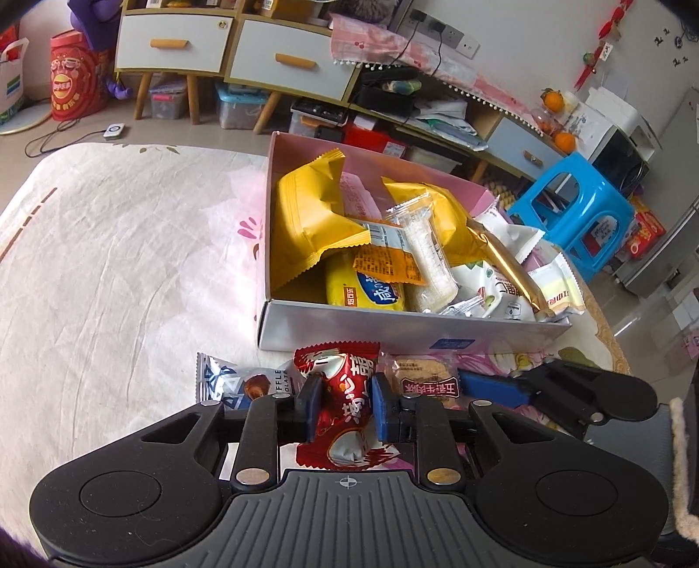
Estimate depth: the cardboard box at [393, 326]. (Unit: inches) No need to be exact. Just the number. 7
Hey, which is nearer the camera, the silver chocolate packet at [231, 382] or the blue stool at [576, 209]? silver chocolate packet
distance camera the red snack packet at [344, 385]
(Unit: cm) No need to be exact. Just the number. 14
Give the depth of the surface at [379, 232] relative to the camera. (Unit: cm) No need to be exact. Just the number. 23
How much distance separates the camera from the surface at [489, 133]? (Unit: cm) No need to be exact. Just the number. 101
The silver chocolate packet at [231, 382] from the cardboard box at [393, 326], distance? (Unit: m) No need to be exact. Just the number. 0.09
